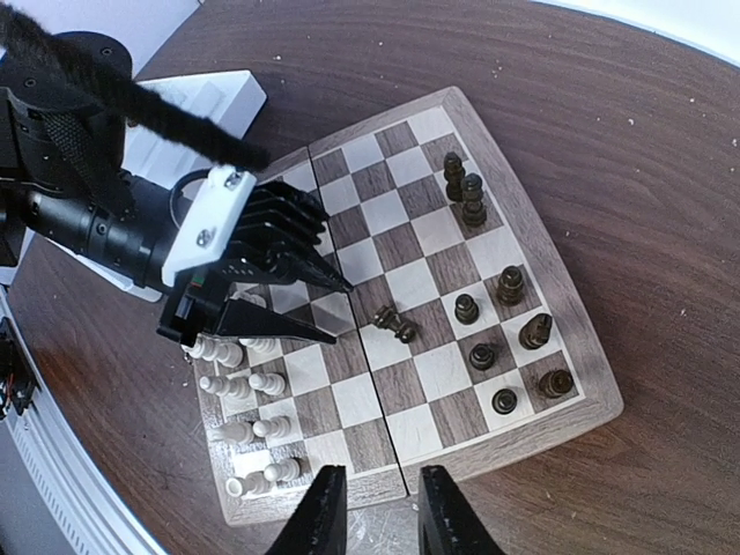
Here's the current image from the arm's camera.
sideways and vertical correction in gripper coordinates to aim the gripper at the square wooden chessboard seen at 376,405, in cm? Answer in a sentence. It's 0.2 centimeters left and 8.5 centimeters down in the gripper's frame.
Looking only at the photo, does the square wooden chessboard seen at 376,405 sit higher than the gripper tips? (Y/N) Y.
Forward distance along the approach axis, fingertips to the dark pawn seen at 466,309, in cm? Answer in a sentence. The along-axis distance from the fingertips to the dark pawn seen at 466,309 works out to 14.2 centimeters.
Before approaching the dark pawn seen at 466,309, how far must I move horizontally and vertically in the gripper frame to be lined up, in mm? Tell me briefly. Move 52 millimeters right and 25 millimeters down.
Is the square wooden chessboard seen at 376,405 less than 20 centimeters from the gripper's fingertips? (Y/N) Y.
